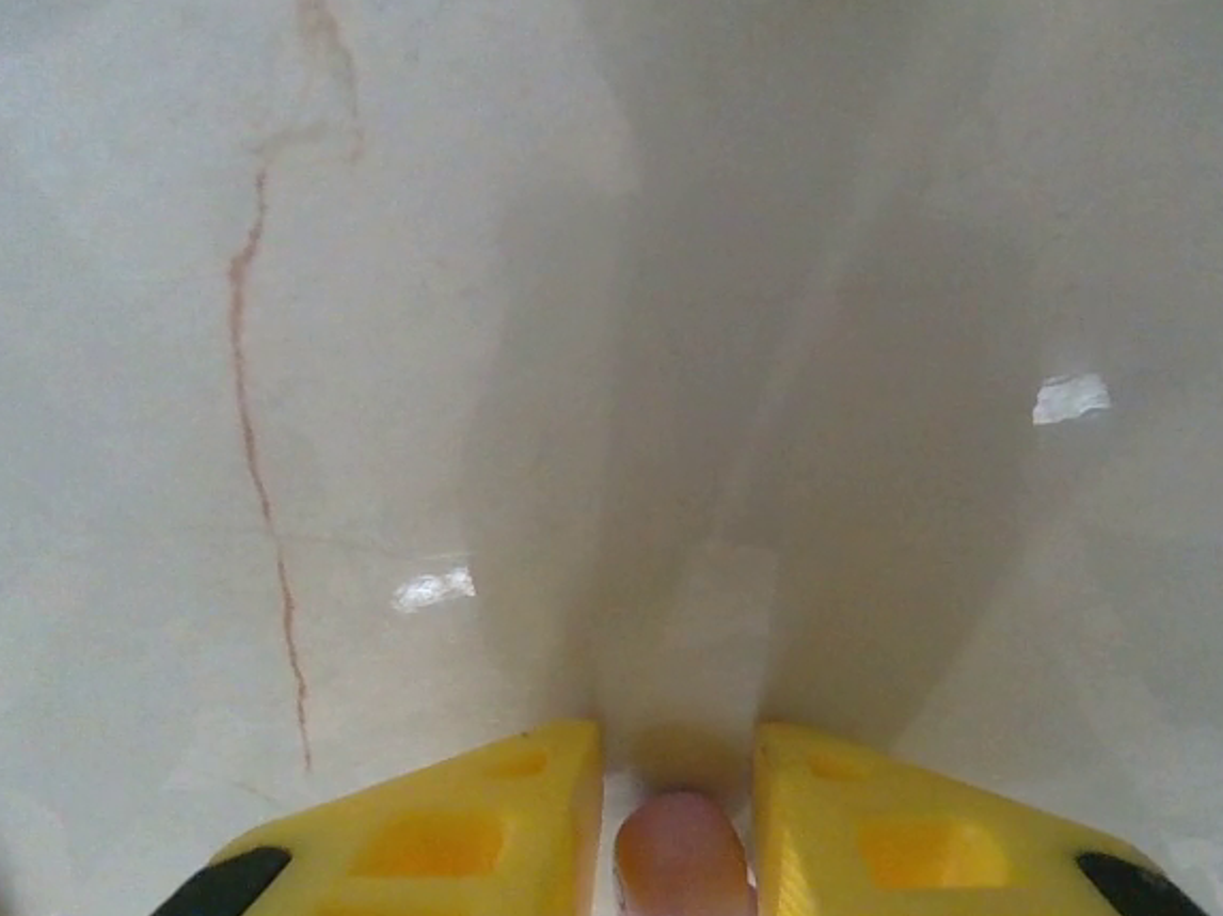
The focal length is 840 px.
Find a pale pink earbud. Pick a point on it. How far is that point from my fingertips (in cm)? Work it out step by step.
Where the fingertips would meet: at (678, 761), depth ≈ 9.4 cm
Pale pink earbud: at (681, 885), depth ≈ 8.8 cm
Ahead = object depth - fingertip depth = 8.8 - 9.4 = -0.6 cm
Right of the fingertips ≈ 0.0 cm
Down from the fingertips ≈ 1.1 cm
Straight-line distance = sqrt(ahead^2 + right^2 + down^2) = sqrt((-0.6)^2 + 0.0^2 + 1.1^2) = 1.3 cm
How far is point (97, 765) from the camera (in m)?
0.106
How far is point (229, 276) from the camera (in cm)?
7.1
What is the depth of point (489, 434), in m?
0.076
